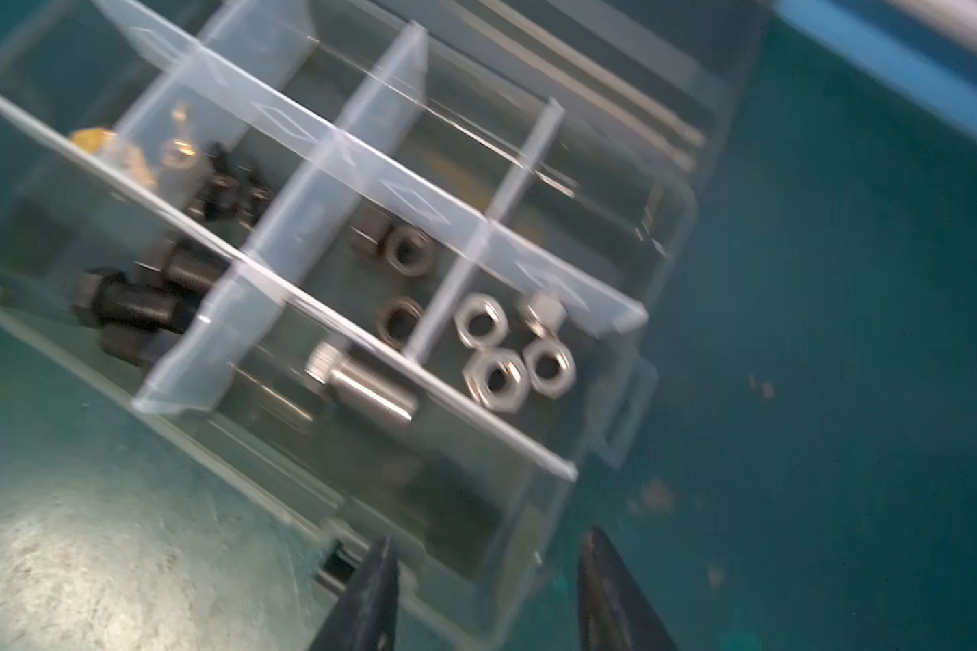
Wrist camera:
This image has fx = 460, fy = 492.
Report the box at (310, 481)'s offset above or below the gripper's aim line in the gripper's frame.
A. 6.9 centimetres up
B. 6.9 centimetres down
B.
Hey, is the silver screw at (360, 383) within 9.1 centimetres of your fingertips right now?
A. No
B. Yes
A.
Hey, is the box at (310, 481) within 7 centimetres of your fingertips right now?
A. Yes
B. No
B.
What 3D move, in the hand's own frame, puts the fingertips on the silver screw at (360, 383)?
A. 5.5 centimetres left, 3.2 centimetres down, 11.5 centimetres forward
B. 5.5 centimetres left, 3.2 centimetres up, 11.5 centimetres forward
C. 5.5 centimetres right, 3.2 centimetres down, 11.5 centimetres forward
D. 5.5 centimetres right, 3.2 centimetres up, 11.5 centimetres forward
A.
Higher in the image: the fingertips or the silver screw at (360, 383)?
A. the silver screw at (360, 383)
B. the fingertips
A.
